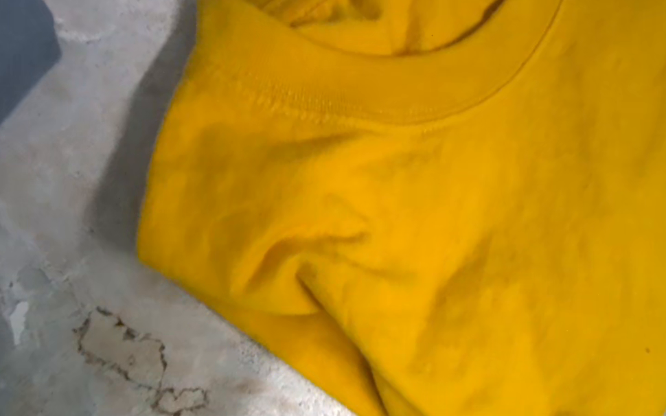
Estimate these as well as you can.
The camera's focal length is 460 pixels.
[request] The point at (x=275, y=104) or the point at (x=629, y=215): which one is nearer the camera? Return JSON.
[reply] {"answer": "point at (x=275, y=104)"}
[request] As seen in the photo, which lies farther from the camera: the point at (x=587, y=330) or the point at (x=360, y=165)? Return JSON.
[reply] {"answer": "point at (x=587, y=330)"}
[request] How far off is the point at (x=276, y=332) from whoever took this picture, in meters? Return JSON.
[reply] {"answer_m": 0.143}
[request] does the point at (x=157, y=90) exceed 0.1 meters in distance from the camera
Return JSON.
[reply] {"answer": true}
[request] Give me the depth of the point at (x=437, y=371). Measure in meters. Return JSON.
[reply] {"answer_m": 0.150}
